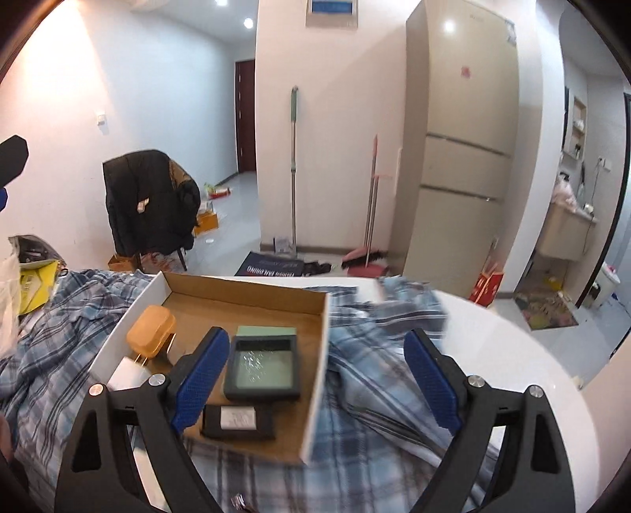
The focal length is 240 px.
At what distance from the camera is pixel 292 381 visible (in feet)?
0.651

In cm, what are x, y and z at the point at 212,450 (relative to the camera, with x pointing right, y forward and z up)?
(-9.1, 15.6, -16.7)

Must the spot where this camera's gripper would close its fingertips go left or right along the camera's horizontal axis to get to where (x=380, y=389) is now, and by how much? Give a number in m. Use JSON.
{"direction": "right", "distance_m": 0.058}

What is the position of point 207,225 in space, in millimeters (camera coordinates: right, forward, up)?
(-1013, 2126, 362)

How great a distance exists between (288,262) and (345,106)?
1.112 metres

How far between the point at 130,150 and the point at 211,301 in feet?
7.263

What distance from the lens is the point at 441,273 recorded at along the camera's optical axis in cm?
126.8

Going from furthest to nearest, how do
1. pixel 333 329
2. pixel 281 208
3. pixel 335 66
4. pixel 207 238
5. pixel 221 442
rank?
pixel 207 238 → pixel 281 208 → pixel 335 66 → pixel 333 329 → pixel 221 442

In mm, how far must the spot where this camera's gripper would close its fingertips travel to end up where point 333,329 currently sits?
155

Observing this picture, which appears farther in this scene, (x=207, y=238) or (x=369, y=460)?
(x=207, y=238)

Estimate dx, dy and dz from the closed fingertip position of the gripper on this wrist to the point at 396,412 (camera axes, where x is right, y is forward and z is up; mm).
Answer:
(69, 39, -89)

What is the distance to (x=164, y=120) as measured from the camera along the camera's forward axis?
188.4cm

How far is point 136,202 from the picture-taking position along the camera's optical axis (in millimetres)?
1122

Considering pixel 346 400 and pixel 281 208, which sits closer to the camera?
pixel 346 400

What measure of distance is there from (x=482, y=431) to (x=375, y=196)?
54.91 inches

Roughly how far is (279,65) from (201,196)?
2032 millimetres

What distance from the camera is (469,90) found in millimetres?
711

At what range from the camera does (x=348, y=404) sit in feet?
0.645

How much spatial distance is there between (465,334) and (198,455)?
346 millimetres

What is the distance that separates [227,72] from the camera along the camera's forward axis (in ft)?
9.487

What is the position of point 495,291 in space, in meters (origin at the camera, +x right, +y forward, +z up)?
(1.209, 1.283, -0.187)

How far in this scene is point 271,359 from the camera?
0.224 metres

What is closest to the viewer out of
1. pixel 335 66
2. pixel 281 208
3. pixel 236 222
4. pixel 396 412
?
pixel 396 412

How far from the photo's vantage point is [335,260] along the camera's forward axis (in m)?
1.741

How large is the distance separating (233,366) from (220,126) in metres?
3.984

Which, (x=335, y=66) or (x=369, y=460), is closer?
(x=369, y=460)

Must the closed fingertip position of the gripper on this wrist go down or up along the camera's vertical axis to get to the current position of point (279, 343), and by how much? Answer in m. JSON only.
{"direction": "down", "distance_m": 0.044}
